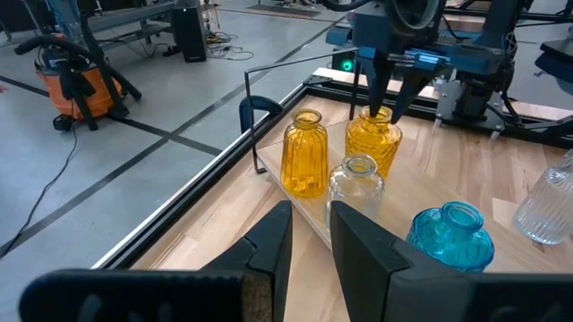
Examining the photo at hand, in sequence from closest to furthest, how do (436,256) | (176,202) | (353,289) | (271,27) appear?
(353,289), (436,256), (176,202), (271,27)

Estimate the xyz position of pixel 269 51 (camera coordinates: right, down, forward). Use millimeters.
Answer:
(-241, -1399, 3611)

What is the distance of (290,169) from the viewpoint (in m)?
0.378

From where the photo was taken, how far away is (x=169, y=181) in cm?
175.4

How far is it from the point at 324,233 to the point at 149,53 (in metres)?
3.938

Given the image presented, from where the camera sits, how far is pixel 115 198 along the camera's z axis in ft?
5.382

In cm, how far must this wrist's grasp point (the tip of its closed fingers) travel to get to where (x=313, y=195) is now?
28.3

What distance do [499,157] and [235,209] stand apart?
48.2 cm

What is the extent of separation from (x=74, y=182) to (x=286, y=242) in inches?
83.74

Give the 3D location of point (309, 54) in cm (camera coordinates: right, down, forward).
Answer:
(25.3, -132.3, 349.8)

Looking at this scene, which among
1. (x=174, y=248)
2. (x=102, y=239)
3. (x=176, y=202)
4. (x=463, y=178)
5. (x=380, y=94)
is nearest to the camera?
(x=380, y=94)

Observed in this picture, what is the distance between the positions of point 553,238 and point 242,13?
561.9 centimetres

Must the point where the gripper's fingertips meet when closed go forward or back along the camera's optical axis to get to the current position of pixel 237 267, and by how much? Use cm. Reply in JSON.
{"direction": "back", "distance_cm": 5.1}

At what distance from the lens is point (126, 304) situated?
0.117 ft

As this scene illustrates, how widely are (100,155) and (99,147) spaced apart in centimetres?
10.1

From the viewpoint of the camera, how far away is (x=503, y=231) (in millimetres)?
344

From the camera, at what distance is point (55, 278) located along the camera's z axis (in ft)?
0.113

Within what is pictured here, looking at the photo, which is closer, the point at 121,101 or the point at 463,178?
the point at 463,178

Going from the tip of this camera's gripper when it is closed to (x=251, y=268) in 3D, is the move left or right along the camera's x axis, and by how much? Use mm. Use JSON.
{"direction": "left", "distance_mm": 18}

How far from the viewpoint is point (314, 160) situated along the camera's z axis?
0.366m

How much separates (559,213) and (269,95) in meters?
2.471

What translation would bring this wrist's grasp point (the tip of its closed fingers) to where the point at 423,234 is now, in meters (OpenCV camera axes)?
(0.101, 0.040, 0.130)

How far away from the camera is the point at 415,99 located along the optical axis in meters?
0.678

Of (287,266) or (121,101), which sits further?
(121,101)

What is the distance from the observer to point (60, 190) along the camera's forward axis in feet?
5.545

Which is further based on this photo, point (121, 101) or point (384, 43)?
point (121, 101)

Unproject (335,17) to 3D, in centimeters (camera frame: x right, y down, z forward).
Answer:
(79.3, -247.1, 487.6)
